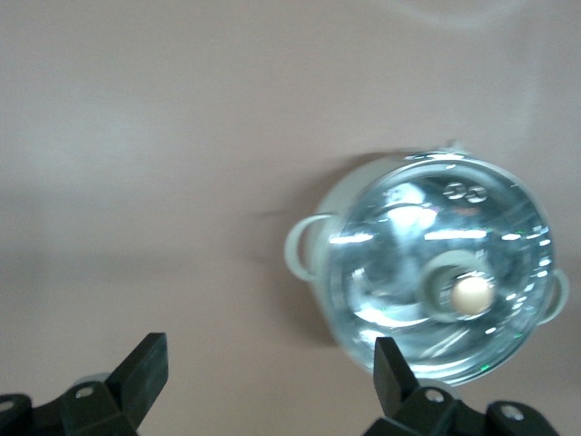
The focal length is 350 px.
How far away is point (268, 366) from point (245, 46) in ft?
1.407

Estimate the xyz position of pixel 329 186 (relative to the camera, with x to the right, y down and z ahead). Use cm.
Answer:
(4.9, -4.7, 47.0)

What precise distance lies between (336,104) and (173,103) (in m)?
0.207

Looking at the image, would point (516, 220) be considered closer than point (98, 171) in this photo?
Yes

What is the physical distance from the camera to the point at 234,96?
0.445m

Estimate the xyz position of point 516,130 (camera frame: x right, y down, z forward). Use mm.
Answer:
(306, -126, 479)

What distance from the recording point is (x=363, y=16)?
1.457ft

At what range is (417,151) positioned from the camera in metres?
0.472

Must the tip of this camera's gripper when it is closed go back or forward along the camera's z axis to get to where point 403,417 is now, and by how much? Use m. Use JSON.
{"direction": "back", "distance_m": 0.072}

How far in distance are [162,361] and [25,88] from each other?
44.7 centimetres

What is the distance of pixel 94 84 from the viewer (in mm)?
430

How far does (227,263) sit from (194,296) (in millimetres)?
63

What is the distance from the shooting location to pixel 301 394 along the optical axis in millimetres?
507

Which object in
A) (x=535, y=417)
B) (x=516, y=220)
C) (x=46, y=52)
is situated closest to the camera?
(x=535, y=417)

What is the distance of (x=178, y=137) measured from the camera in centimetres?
44.6

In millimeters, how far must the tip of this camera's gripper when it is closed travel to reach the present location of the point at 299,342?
349

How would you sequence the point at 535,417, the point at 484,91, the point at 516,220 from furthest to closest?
1. the point at 484,91
2. the point at 516,220
3. the point at 535,417

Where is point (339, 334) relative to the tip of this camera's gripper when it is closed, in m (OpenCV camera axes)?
(0.056, 0.050, 0.187)

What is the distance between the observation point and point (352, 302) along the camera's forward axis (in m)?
0.382

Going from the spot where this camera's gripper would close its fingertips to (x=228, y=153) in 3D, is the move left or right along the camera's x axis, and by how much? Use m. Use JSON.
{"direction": "left", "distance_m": 0.074}

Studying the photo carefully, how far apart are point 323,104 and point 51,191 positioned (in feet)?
1.197

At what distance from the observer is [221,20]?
432 millimetres

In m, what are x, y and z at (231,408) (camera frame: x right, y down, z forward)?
(-0.088, 0.267, 0.502)

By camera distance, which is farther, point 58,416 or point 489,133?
point 489,133

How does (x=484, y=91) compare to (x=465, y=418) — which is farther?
(x=484, y=91)

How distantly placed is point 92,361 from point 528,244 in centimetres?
55.9

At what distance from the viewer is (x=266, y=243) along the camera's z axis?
1.554ft
